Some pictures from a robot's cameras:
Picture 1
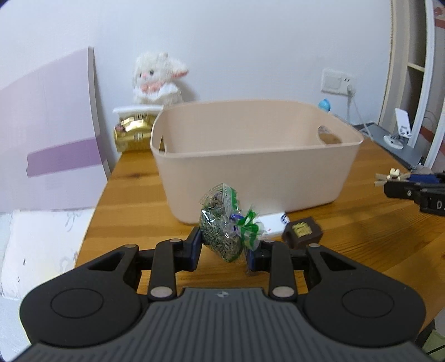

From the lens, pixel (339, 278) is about 2.4 in away.
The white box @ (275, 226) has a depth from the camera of 10.6 in.
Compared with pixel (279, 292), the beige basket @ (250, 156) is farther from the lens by 6.1 in.
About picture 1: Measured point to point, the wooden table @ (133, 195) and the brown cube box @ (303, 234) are 11.1 in apart.
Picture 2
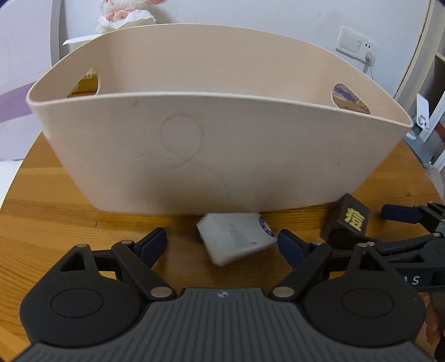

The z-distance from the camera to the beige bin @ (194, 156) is 4.1 in.
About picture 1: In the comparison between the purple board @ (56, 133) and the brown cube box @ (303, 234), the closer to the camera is the brown cube box.
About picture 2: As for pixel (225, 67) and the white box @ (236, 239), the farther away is pixel (225, 67).
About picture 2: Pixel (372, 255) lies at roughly 2.9 in from the camera.
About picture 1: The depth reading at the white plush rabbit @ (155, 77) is 19.0 in.
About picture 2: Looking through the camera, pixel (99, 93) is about 7.4 in away.
